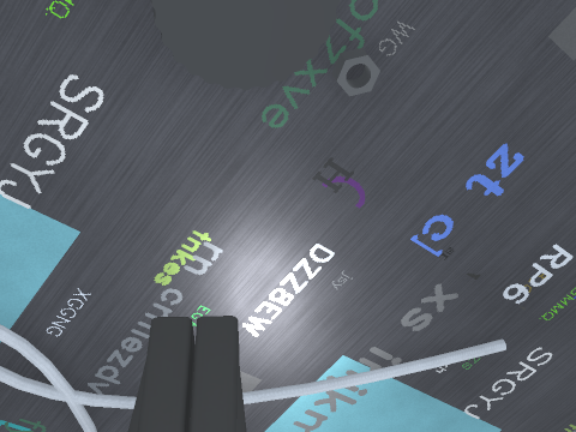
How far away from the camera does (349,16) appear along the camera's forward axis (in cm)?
21.6

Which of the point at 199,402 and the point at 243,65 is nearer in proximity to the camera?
the point at 199,402

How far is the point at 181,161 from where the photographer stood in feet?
0.762

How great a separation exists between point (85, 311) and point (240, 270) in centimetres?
6.2

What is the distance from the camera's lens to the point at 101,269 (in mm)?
251

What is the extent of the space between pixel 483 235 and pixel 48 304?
6.91 inches

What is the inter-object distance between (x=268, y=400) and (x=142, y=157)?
0.133 meters

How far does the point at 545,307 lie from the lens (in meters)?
0.313

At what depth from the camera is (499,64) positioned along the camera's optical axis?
9.33 inches

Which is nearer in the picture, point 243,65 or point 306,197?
point 243,65

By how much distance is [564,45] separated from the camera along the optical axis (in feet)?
0.781

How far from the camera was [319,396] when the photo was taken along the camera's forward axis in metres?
0.317

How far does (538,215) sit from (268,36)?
0.473 ft

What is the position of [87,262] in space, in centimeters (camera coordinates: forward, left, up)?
(24.7, 7.5, -1.7)

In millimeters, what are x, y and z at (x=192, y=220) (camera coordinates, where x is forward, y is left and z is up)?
(247, 35, -2)

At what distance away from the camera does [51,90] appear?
0.209 metres

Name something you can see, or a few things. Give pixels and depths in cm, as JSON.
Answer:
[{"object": "nut", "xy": [360, 82], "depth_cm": 22.6}]
